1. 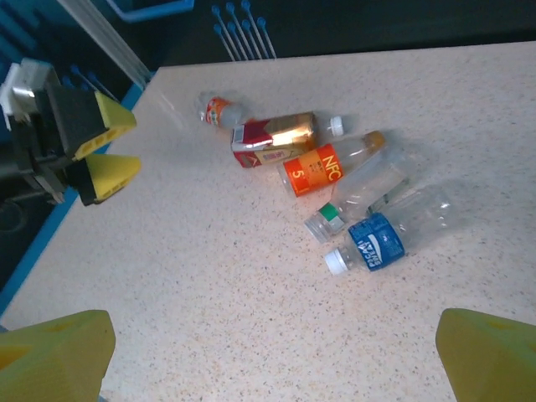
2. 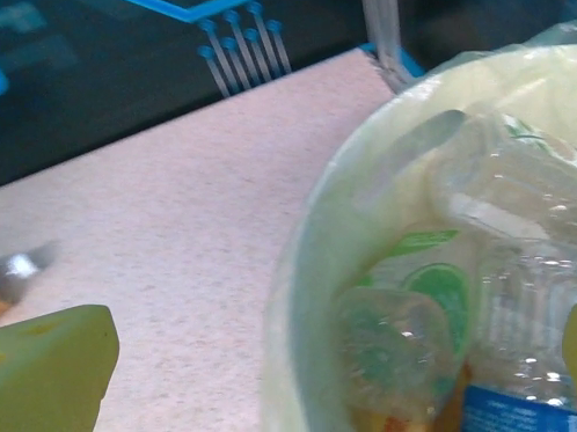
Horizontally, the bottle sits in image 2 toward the right.
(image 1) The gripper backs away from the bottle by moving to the left.
